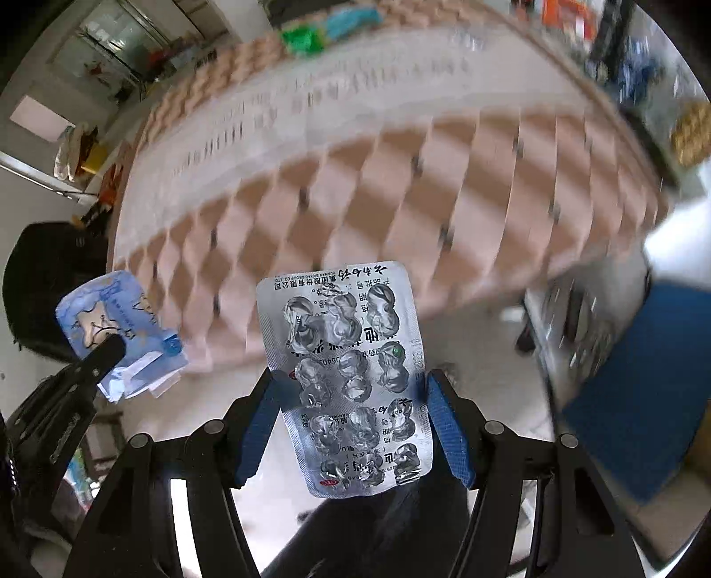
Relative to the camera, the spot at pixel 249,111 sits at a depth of 12.3 inches.
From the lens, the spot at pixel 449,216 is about 8.9 inches away.
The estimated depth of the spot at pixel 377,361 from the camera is 4.3 inches.
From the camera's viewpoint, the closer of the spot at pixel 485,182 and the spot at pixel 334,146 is the spot at pixel 485,182.
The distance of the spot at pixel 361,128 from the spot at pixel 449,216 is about 5.7 inches.
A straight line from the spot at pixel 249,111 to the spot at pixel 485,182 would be 13.5 inches long.
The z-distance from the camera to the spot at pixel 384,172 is 9.7 inches.
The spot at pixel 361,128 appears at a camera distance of 10.2 inches.
